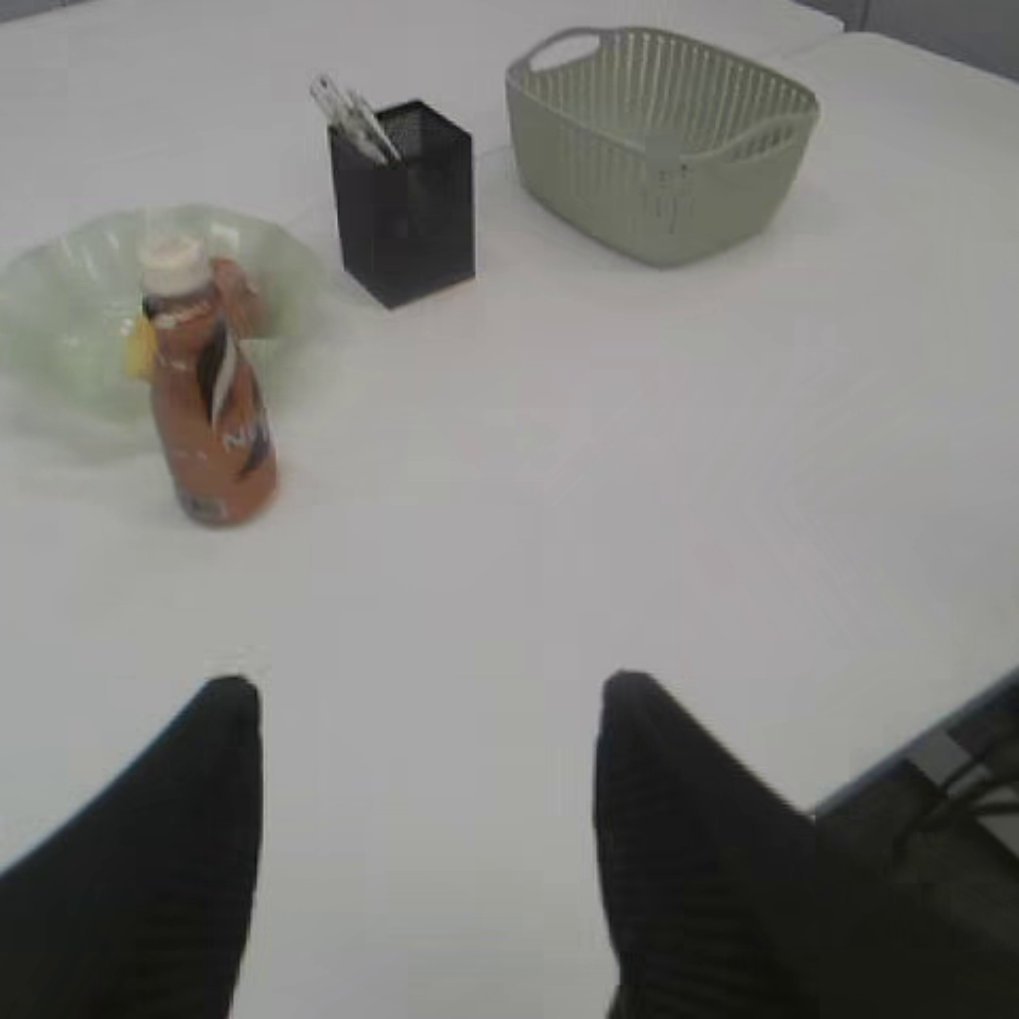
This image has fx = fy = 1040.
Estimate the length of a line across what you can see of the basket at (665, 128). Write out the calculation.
Real span ≈ 21.1 cm
Edge pixels: (509, 86), (785, 196)
Span in pixels = √((785 - 509)² + (196 - 86)²) = 297 px
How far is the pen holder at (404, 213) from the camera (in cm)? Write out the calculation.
Real span ≈ 13.0 cm
Edge pixels: (396, 106), (416, 298)
Span in pixels = √((416 - 396)² + (298 - 106)²) = 193 px
Distance = focal length × real span / span in pixels = 1040 × 13.0 / 193 = 70.1 cm
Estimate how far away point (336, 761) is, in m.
0.461
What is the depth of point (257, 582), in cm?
54.2
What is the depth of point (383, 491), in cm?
58.6
